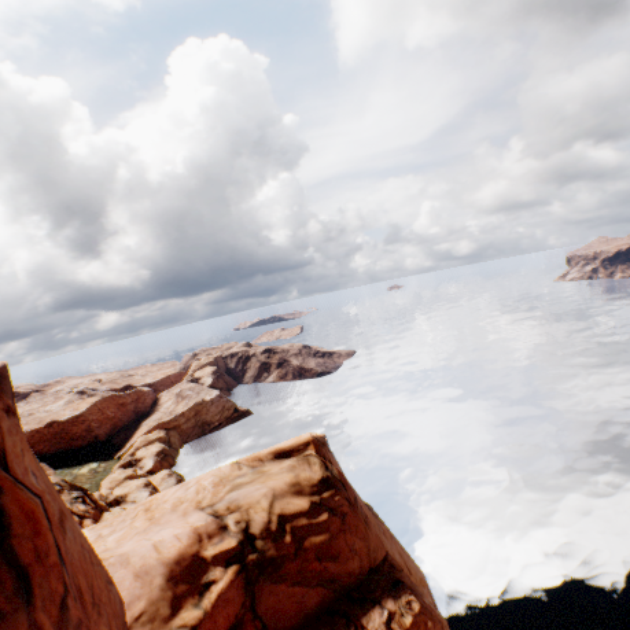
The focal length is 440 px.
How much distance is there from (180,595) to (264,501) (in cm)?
525

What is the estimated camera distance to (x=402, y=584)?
58.1 feet

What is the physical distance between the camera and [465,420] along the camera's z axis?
227 ft

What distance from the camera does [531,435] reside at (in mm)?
59178

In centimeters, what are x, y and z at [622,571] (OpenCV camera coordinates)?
(2463, 2062, 3350)

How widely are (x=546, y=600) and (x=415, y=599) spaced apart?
23.4 meters

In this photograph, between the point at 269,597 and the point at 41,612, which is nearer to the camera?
the point at 41,612

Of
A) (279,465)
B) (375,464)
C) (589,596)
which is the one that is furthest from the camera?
(375,464)

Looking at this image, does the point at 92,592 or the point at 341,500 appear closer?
the point at 92,592

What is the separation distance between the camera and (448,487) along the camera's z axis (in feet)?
168

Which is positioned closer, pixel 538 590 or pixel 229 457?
pixel 538 590

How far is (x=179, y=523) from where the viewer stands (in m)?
17.8

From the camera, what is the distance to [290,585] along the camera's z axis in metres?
16.5

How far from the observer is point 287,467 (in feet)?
70.9

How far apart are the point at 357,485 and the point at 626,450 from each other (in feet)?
108

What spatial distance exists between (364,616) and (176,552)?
7.35 meters

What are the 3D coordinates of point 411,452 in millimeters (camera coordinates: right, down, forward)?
(14037, 20068, 62565)

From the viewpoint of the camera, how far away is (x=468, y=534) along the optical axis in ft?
139

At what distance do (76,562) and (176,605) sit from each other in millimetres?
8150

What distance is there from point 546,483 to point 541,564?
13213 millimetres

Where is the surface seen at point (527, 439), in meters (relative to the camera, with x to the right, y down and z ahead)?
(29.18, 17.25, 58.28)

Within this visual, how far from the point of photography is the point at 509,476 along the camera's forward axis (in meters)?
50.4

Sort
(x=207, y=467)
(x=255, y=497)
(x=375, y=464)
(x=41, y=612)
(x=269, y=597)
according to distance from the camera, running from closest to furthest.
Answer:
(x=41, y=612), (x=269, y=597), (x=255, y=497), (x=375, y=464), (x=207, y=467)
